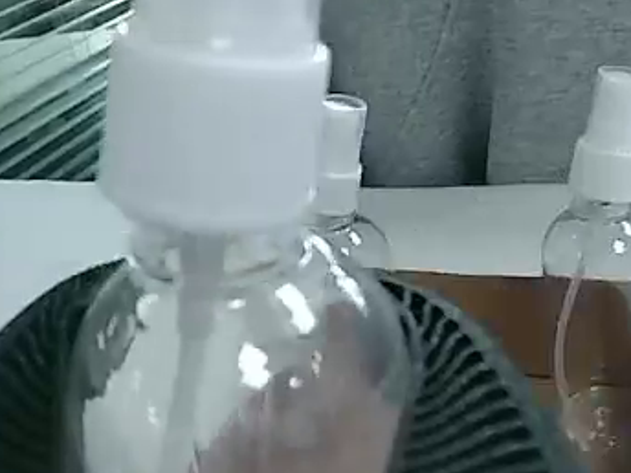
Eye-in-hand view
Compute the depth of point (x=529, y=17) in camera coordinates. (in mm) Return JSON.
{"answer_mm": 526}
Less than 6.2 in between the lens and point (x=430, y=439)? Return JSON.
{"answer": true}
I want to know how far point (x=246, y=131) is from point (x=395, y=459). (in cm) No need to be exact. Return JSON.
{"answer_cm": 4}
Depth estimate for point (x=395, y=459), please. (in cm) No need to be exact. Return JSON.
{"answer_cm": 10}
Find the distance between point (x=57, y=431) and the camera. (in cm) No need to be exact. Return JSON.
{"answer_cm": 10}
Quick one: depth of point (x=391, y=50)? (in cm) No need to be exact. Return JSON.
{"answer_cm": 58}
